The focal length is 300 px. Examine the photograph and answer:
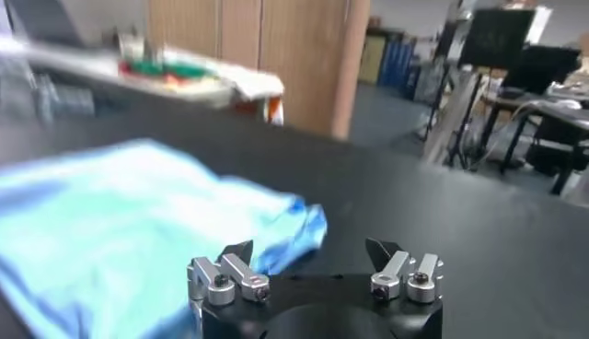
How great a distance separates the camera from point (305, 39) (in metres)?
1.770

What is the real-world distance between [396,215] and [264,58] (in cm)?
163.4

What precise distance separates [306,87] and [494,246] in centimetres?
165.6

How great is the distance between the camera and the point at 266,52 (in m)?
1.830

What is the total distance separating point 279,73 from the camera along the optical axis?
1875 mm

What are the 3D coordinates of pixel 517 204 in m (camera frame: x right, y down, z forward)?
(0.376, 0.057, 0.510)

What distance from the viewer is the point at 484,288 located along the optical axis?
304 mm

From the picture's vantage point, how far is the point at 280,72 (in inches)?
73.69

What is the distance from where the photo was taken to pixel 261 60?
1852mm

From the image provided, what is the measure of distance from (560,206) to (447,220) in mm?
244

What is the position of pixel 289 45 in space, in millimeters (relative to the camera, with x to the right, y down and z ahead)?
(-50, -745, 1794)

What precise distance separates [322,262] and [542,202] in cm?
45.5

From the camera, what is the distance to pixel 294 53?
1814 mm

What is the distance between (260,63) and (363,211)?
5.335 ft

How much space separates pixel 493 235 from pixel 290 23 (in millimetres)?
1662

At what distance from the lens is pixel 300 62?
72.23 inches

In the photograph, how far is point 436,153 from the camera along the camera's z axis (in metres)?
2.402

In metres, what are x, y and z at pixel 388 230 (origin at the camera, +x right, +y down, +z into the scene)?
(0.119, 0.079, 0.395)
